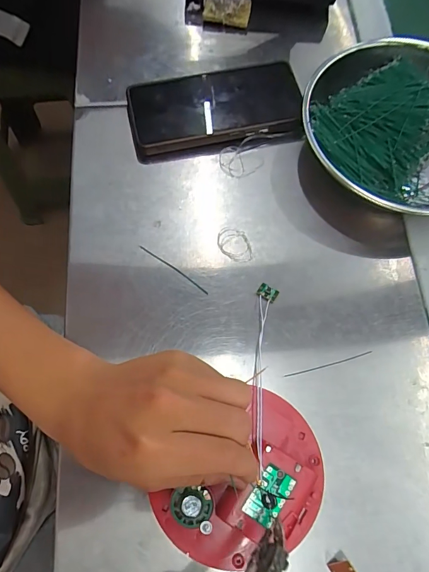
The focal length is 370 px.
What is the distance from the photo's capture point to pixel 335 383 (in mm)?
278

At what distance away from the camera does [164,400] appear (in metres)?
0.190

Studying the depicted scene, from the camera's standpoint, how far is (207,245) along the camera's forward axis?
0.328 meters

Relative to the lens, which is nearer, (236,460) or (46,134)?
(236,460)

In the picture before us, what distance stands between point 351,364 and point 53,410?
8.71 inches

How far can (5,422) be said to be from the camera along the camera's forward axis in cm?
31.0

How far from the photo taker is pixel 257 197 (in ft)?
1.155

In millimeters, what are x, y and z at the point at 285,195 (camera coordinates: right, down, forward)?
(67, -80, 359)

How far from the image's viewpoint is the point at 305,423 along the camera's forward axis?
25.7 cm

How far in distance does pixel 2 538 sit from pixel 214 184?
0.358 meters

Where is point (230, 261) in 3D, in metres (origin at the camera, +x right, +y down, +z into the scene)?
(0.015, -0.018, 0.322)

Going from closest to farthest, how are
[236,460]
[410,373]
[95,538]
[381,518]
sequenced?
1. [236,460]
2. [381,518]
3. [410,373]
4. [95,538]

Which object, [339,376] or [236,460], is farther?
[339,376]

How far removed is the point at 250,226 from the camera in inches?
13.27

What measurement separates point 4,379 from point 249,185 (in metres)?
0.261

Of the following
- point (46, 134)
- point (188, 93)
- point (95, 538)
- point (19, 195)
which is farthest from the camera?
point (46, 134)

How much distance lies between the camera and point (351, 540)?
0.758ft

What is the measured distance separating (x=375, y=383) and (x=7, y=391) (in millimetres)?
267

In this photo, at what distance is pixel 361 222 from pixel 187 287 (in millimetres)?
197

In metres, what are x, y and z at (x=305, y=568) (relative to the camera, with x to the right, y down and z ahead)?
(0.062, 0.193, 0.222)

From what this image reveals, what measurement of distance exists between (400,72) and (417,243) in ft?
0.533

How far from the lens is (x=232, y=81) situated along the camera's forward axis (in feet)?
1.306

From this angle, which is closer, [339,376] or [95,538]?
[339,376]
